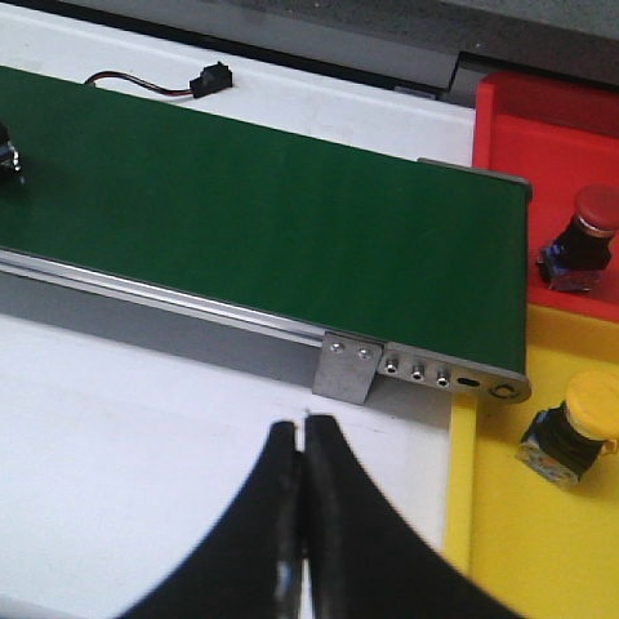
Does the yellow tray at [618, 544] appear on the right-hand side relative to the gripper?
yes
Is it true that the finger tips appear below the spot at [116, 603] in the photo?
no
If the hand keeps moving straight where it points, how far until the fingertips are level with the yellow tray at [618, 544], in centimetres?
about 18.8 centimetres
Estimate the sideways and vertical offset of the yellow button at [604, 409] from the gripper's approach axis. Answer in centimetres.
right by 14.9 centimetres and down by 9.5 centimetres
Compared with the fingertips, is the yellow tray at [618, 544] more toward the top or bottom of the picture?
bottom
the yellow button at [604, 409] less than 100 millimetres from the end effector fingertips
no
